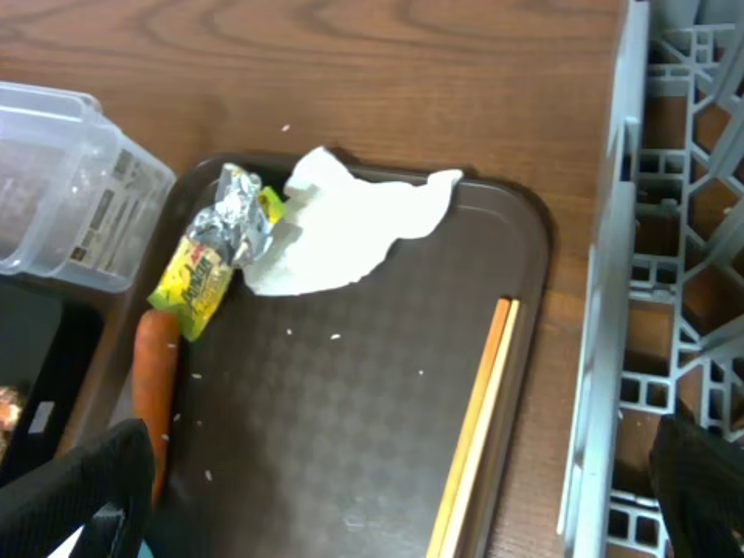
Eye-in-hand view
What's the depth of the wooden chopstick at pixel column 502, row 304 in this frame?
[A] 592 mm [B] 309 mm
[B]
From the tips of the fingers, how far forward along the approach axis is the carrot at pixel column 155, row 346?
[A] 140 mm [B] 225 mm
[B]
How long is a straight line from the fingertips to the dishwasher rack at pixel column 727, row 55?
[A] 300 mm [B] 486 mm
[A]
Is the target, the carrot, left or right of where the fingers are?
[A] right [B] left
[B]
side-to-side offset of the wooden chopstick at pixel column 502, row 304 from fingertips
[A] right 57 mm [B] left 57 mm
[A]
